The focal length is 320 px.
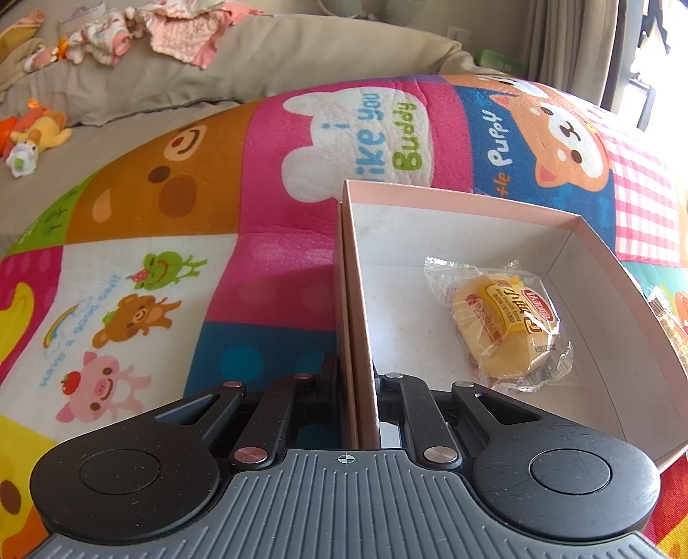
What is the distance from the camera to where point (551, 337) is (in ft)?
0.523

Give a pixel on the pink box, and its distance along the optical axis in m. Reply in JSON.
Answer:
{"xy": [351, 275], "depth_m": 0.132}

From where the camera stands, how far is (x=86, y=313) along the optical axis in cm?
19.4

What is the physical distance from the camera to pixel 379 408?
0.096m

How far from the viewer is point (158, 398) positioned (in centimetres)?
14.3

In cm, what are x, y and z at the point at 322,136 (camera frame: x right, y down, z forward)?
(-2.0, -12.6, 25.2)

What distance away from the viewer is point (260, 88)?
756 mm

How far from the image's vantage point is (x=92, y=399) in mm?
135

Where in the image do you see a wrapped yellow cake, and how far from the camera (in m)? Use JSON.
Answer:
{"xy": [503, 326], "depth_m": 0.163}

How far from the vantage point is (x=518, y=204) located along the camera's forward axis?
201mm

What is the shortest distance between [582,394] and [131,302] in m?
0.323

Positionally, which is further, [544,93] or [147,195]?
[544,93]

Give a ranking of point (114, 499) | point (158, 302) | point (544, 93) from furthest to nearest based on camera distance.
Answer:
1. point (544, 93)
2. point (158, 302)
3. point (114, 499)

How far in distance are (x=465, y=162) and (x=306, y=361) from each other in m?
0.215

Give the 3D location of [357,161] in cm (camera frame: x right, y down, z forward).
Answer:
(1.0, -10.3, 25.4)

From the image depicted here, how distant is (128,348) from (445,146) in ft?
0.953

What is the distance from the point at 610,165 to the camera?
0.264m

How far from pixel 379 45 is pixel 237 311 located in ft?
2.758

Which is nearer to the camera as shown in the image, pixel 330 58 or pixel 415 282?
pixel 415 282
